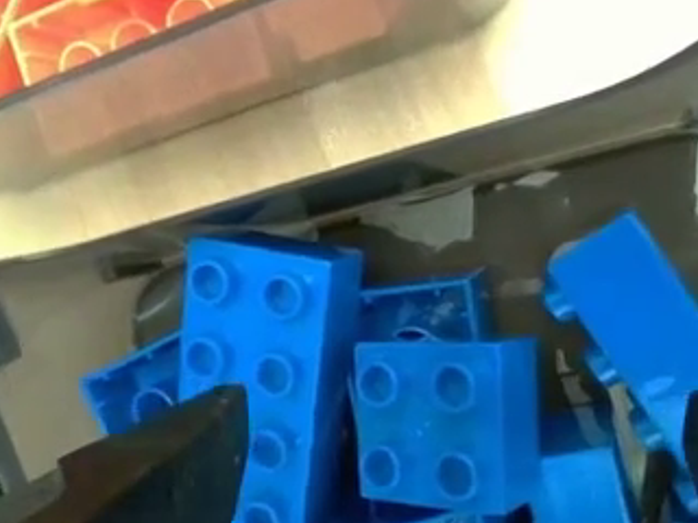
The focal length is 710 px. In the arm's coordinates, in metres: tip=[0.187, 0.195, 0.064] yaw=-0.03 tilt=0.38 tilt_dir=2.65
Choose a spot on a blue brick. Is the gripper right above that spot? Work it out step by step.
Blue brick: at (616, 288)
Going straight down, the gripper lands at: (507, 372)
Error right in the image ≈ 0.018 m
Error up in the image ≈ 0.014 m
Image right, in the arm's axes = (cos(yaw), sin(yaw)) = (cos(-0.03), sin(-0.03)) = (1.000, -0.030)
Image up, in the arm's axes = (-sin(yaw), cos(yaw)) = (0.030, 1.000)
Move = error right * image right + error up * image up = 0.018 * (1.000, -0.030) + 0.014 * (0.030, 1.000) = (0.018, 0.013) m
Target = tip + move = (0.187, 0.195) + (0.018, 0.013) = (0.205, 0.208) m
Distance to move = sqrt(0.018^2 + 0.013^2) = 0.022 m
Lined up (within 0.02 m)? 0.022 >= 0.02, so no
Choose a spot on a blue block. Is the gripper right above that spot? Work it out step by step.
Blue block: at (271, 288)
Going straight down, the gripper lands at: (507, 372)
Error right in the image ≈ -0.047 m
Error up in the image ≈ 0.013 m
Image right, in the arm's axes = (cos(yaw), sin(yaw)) = (cos(-0.03), sin(-0.03)) = (1.000, -0.030)
Image up, in the arm's axes = (-sin(yaw), cos(yaw)) = (0.030, 1.000)
Move = error right * image right + error up * image up = -0.047 * (1.000, -0.030) + 0.013 * (0.030, 1.000) = (-0.047, 0.014) m
Target = tip + move = (0.187, 0.195) + (-0.047, 0.014) = (0.140, 0.209) m
Distance to move = sqrt((-0.047)^2 + 0.014^2) = 0.049 m
Lined up (within 0.02 m)? 0.049 >= 0.02, so no
